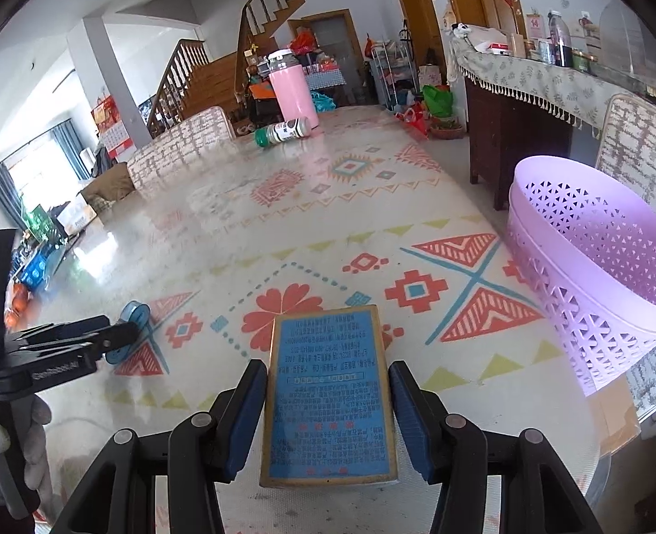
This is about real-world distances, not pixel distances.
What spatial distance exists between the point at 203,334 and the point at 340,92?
3.111m

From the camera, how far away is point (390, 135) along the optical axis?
0.383 metres

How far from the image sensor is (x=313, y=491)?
9.0 cm

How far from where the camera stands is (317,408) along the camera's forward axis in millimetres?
99

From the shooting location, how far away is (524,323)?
0.123m

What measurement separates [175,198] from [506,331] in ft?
1.737

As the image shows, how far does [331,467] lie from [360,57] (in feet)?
17.175

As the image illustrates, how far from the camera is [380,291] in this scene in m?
0.167

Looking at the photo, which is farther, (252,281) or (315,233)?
(315,233)

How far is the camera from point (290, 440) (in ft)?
0.294

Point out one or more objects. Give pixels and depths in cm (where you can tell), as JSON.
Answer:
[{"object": "flat blue printed box", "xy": [327, 398], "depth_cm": 10.2}, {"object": "purple basket", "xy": [601, 271]}]

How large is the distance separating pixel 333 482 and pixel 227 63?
189.01 inches

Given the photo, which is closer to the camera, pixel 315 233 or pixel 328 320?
pixel 328 320

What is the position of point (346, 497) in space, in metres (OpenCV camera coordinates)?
(0.008, 0.094, 0.086)

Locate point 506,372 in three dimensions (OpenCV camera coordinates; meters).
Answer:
(0.087, 0.049, 0.107)

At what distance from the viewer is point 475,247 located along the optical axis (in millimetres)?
173

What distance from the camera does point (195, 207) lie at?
0.378 metres

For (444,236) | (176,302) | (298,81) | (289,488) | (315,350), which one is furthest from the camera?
(298,81)
